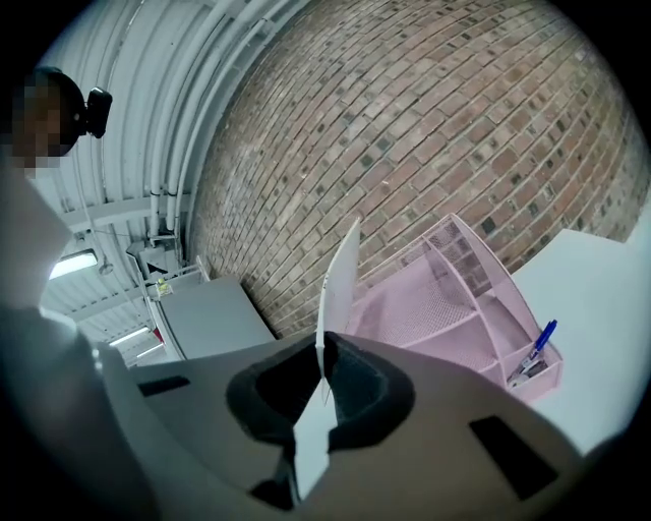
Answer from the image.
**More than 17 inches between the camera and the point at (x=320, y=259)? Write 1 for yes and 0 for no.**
1

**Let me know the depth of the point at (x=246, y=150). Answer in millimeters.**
About 715 millimeters from the camera.

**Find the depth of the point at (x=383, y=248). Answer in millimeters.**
Close to 503 millimeters.

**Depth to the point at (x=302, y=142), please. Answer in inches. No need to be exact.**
Close to 22 inches.

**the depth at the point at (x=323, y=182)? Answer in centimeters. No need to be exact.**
The camera is 55 centimeters from the point at (x=323, y=182).

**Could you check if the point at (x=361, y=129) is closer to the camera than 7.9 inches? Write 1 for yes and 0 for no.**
0

